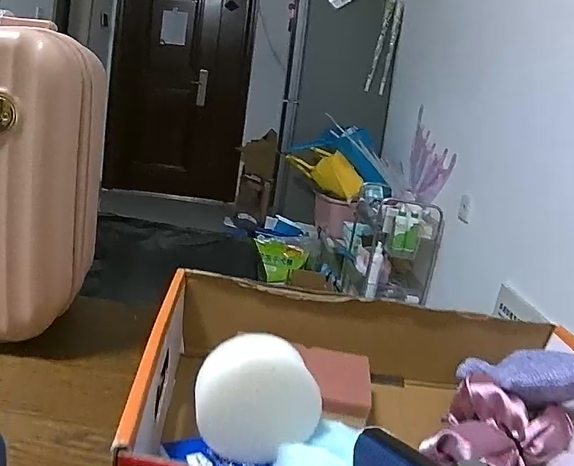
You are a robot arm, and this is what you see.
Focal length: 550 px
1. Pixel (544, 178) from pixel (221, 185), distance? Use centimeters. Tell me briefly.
It's about 370 cm.
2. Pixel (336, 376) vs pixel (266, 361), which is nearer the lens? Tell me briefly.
Pixel (266, 361), it seems.
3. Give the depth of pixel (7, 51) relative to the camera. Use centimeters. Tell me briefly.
Estimated at 31 cm.
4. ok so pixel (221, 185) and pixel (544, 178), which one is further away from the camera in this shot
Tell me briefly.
Pixel (221, 185) is the more distant one.
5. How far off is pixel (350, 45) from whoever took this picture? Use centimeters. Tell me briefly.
Roughly 286 cm.
